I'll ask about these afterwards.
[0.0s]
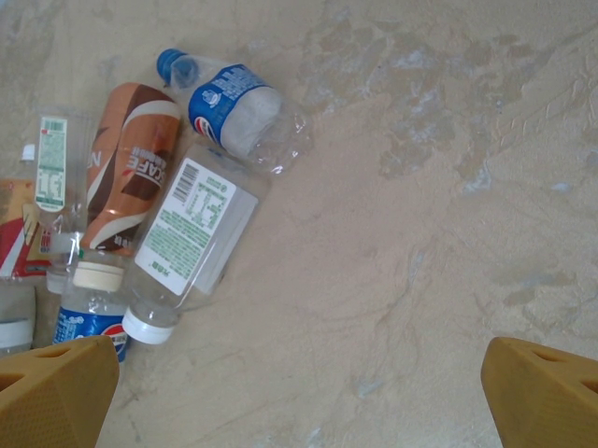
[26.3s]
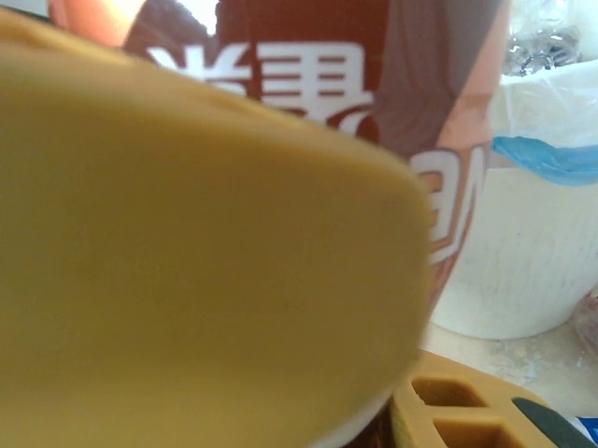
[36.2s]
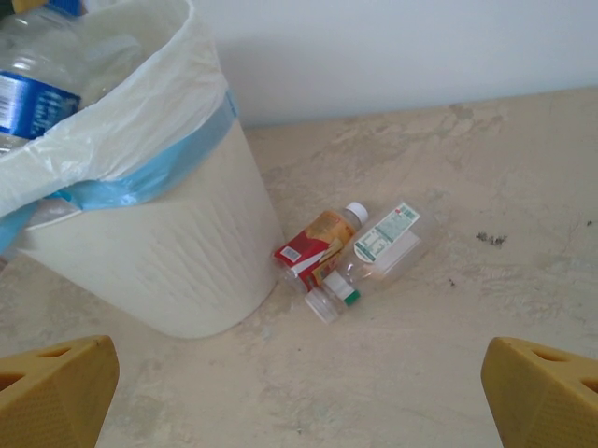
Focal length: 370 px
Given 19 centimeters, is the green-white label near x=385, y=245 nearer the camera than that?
No.

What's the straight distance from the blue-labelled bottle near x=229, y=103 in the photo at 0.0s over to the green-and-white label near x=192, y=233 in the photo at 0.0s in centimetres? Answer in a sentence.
As the crow flies, the blue-labelled bottle near x=229, y=103 in the photo at 0.0s to the green-and-white label near x=192, y=233 in the photo at 0.0s is 9.9 centimeters.

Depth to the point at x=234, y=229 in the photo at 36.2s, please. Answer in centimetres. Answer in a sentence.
The distance from the camera to the point at x=234, y=229 in the photo at 36.2s is 36.0 centimeters.

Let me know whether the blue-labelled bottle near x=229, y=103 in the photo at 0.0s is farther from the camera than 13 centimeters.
Yes.

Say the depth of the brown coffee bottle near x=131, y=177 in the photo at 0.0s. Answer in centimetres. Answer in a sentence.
Relative to the camera, the brown coffee bottle near x=131, y=177 in the photo at 0.0s sits at a depth of 27.4 centimeters.

